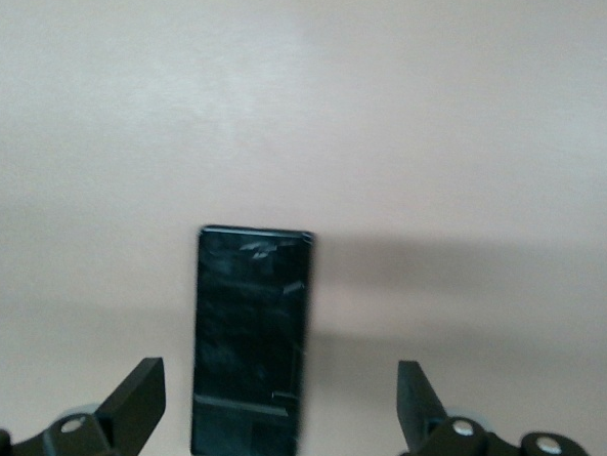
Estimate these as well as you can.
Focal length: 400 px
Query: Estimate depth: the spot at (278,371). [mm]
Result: approximately 250mm
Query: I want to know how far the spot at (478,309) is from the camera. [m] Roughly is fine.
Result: approximately 0.25m
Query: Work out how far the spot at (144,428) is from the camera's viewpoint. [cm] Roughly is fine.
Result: approximately 13cm
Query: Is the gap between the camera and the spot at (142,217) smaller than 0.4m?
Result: yes
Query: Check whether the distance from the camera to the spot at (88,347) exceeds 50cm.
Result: no
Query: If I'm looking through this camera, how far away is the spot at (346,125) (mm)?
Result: approximately 237mm
